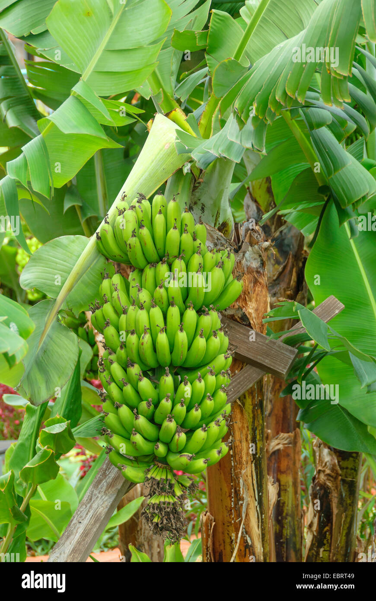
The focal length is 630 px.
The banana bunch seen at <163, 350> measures 0.3 metres across.
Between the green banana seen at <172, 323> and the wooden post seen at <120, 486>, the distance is 0.5 metres.
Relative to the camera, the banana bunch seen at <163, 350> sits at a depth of 1.5 metres.
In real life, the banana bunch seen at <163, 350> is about 0.9 metres long.
